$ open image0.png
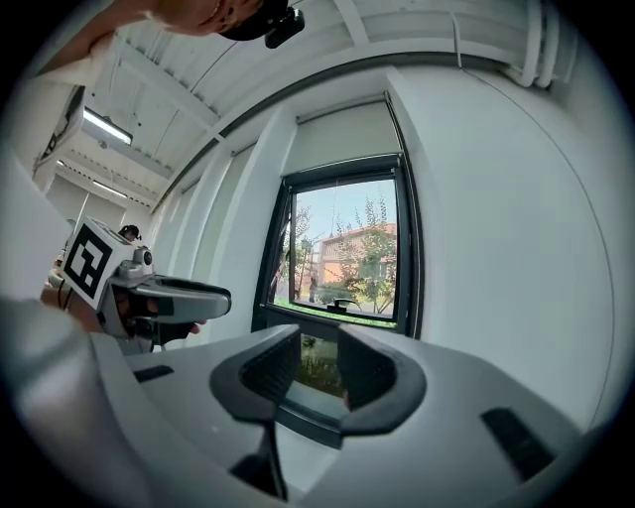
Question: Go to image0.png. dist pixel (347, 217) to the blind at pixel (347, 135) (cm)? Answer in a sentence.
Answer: In the real scene, pixel (347, 217) and the blind at pixel (347, 135) are separated by 51.3 centimetres, point to point.

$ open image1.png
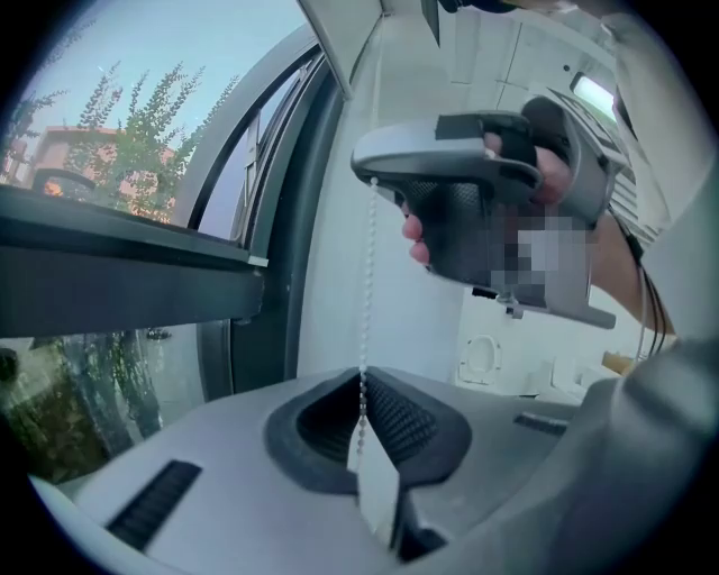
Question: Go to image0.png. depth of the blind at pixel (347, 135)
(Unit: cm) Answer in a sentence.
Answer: The distance between the lens and the blind at pixel (347, 135) is 76.5 centimetres.

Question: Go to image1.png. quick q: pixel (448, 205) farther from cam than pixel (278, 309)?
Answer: Nope

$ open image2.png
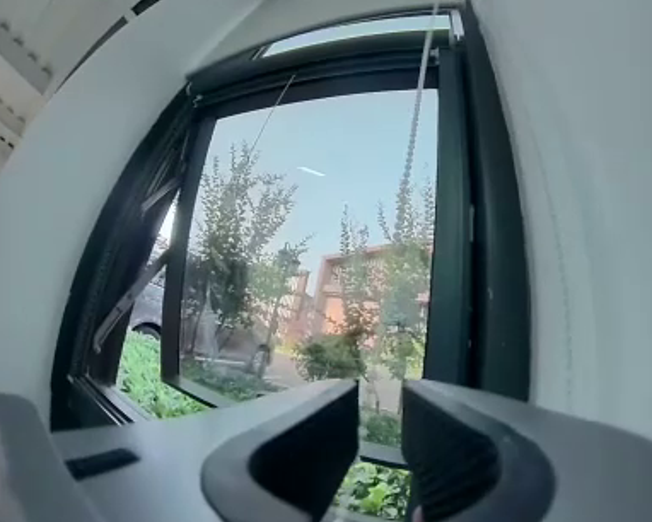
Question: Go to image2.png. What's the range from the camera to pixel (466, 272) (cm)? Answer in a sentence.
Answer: The range from the camera to pixel (466, 272) is 22.9 centimetres.

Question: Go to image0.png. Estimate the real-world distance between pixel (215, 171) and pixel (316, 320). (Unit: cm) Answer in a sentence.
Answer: The straight-line distance between pixel (215, 171) and pixel (316, 320) is 171.1 centimetres.

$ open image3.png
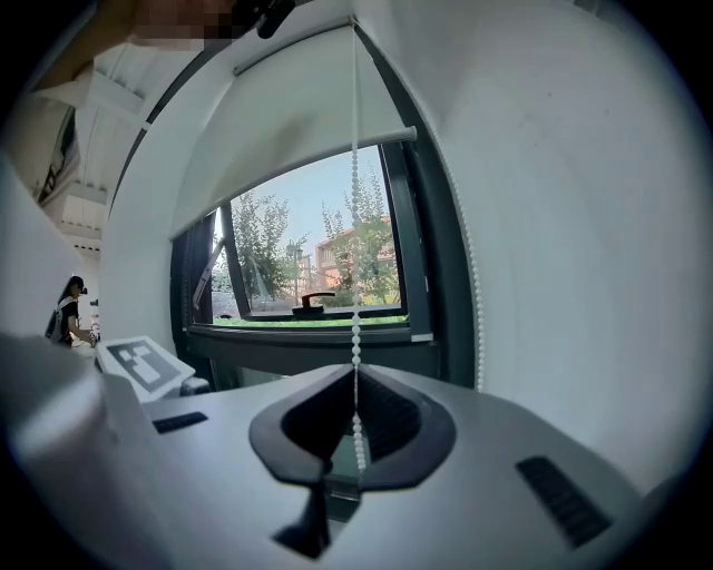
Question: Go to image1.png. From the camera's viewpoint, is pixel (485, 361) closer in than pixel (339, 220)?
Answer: Nope

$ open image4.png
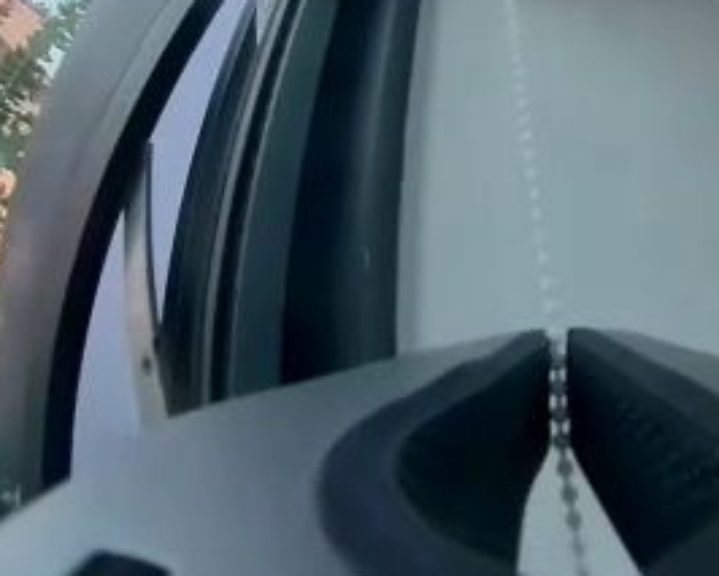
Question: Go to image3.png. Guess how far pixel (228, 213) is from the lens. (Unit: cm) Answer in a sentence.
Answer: Pixel (228, 213) lies at roughly 56.0 centimetres from the camera.

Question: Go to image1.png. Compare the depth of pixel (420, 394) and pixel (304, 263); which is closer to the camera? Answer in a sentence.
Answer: Between pixel (420, 394) and pixel (304, 263), the lens is nearest to pixel (420, 394).

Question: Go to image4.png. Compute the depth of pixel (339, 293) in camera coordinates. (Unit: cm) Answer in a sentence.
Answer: Pixel (339, 293) appears at a camera distance of 23.3 centimetres.

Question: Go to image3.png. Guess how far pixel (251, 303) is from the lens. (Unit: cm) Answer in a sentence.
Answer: Judging by eye, pixel (251, 303) is 61.4 centimetres from the camera.

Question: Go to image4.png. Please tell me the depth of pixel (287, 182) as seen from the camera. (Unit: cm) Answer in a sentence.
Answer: Pixel (287, 182) lies at roughly 22.8 centimetres from the camera.

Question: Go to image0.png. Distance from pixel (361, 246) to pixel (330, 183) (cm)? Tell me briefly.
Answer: Straight-line distance, pixel (330, 183) to pixel (361, 246): 39.8 centimetres.

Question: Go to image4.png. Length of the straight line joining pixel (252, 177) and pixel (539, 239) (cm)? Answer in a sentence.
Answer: distance from pixel (252, 177) to pixel (539, 239) is roughly 15.2 centimetres

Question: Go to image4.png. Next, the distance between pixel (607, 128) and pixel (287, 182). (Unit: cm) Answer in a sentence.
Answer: The distance from pixel (607, 128) to pixel (287, 182) is 18.1 centimetres.

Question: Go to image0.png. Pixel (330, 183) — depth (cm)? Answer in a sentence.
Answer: Relative to the camera, pixel (330, 183) sits at a depth of 80.6 centimetres.

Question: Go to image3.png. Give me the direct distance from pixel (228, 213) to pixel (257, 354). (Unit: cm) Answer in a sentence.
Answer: The distance of pixel (228, 213) from pixel (257, 354) is about 58.8 centimetres.

